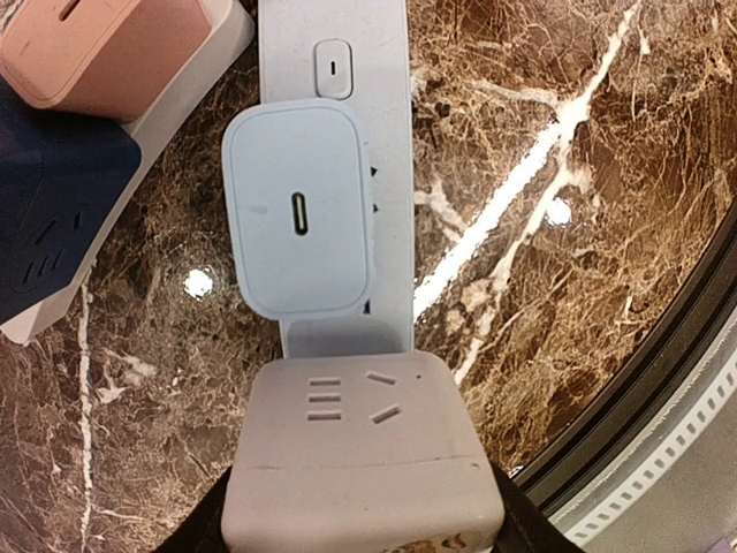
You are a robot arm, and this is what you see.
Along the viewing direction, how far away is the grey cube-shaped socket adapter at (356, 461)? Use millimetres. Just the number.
73

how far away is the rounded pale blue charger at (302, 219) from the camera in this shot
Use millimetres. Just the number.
72

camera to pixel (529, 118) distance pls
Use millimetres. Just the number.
134

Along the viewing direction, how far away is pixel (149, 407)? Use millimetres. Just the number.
165

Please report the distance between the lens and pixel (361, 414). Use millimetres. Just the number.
86

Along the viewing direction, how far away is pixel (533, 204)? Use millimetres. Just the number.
144

